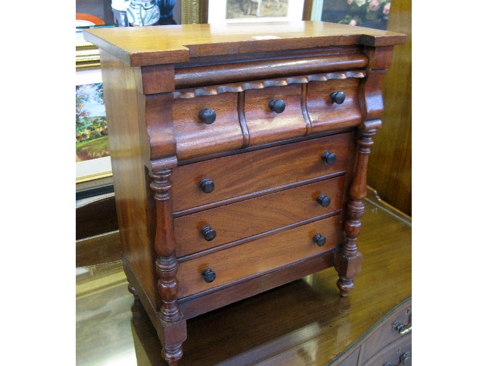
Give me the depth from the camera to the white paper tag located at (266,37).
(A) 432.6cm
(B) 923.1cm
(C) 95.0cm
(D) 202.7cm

C

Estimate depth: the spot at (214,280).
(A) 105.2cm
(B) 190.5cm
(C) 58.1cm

A

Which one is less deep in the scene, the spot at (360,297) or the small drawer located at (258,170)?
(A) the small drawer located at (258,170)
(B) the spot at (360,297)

A

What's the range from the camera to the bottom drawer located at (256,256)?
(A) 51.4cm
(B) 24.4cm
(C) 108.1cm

C

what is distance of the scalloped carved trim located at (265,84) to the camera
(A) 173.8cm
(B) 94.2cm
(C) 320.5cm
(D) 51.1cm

B

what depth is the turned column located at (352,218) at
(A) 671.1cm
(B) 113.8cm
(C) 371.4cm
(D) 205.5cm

B

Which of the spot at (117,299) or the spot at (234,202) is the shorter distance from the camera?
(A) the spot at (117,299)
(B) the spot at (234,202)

B

